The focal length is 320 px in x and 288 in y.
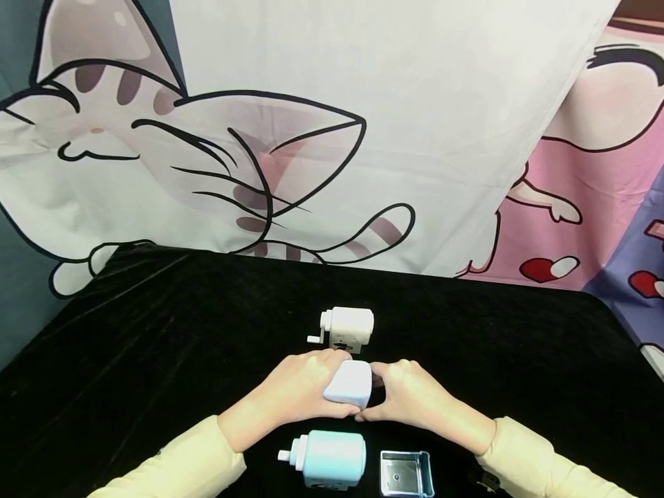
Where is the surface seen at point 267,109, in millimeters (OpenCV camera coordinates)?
(-89, -217, 462)

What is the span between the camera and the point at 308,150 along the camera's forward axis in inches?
19.57

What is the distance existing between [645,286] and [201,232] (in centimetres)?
83.9

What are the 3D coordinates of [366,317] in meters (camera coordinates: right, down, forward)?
(0.052, 0.114, 0.483)

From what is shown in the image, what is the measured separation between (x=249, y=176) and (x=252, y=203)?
57 mm

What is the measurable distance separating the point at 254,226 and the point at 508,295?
1.765ft

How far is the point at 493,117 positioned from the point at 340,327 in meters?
0.391

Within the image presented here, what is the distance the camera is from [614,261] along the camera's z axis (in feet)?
1.774

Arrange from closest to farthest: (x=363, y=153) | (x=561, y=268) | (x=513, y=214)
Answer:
(x=363, y=153) < (x=513, y=214) < (x=561, y=268)

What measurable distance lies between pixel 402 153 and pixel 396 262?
0.864ft

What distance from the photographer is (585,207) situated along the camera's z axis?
20.30 inches

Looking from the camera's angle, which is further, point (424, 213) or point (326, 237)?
point (326, 237)

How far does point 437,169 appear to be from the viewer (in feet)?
1.625

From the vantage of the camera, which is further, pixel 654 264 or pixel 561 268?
pixel 561 268

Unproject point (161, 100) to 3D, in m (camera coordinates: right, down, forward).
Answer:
(-0.239, -0.232, 0.475)

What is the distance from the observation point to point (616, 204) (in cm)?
46.6

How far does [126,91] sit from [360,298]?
0.513m

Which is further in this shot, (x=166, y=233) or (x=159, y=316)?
(x=166, y=233)

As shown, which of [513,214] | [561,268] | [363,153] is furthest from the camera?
[561,268]

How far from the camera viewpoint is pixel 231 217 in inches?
24.02

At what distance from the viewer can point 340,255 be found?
66.1 cm

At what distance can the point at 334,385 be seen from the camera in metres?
0.397

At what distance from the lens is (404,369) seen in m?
0.394
